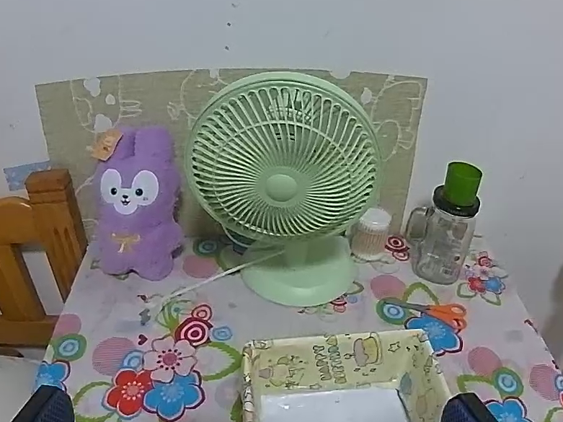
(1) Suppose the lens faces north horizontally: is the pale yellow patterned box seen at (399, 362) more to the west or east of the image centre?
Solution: east
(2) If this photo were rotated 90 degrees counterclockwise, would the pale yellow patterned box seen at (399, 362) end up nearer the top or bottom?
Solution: top
